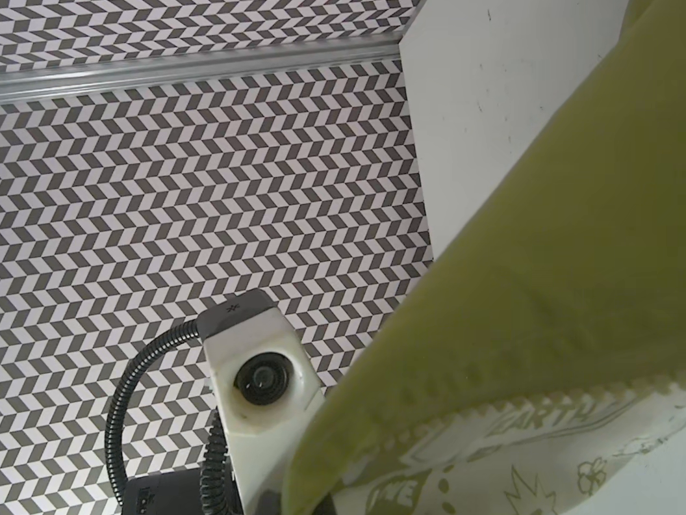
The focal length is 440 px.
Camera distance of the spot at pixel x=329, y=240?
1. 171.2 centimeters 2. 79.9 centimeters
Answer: 2
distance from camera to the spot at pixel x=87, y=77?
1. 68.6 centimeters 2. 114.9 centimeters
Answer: 1
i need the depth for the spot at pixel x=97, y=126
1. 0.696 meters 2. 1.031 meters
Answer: 1
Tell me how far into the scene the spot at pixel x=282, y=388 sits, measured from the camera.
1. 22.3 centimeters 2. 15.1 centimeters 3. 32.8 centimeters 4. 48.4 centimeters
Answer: 2
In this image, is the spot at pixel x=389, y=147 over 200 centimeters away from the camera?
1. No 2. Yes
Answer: 1
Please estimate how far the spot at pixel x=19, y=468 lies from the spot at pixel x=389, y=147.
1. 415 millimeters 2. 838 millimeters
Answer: 2
